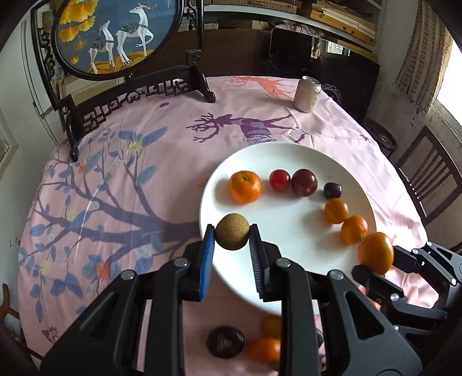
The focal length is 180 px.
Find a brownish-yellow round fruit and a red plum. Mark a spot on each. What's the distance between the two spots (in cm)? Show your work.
Brownish-yellow round fruit: at (232, 235), depth ≈ 11.3 cm
Red plum: at (279, 180), depth ≈ 24.0 cm
Offset in the image plane ≈ 7.7 cm
Depth offset = 24.0 - 11.3 = 12.7 cm
Distance = sqrt(offset in the image plane^2 + depth offset^2) = sqrt(7.7^2 + 12.7^2) = 14.9 cm
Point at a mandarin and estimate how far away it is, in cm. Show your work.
Pixel: (245, 186)
Edges: (241, 170), (249, 203)
Size in the image = sqrt((249 - 241)^2 + (203 - 170)^2) = 34 px
Actual size ≈ 4.3 cm
Depth = focal length * actual size / size in the image = 180 * 4.3 / 34 = 22.8 cm
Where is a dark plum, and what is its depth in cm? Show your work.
Pixel: (304, 182)
Edges: (303, 168), (305, 196)
Size in the image = sqrt((305 - 303)^2 + (196 - 168)^2) = 28 px
Actual size ≈ 3.9 cm
Depth = focal length * actual size / size in the image = 180 * 3.9 / 28 = 25.1 cm
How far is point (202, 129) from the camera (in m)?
0.340
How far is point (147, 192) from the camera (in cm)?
25.0
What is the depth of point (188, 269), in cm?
7.7
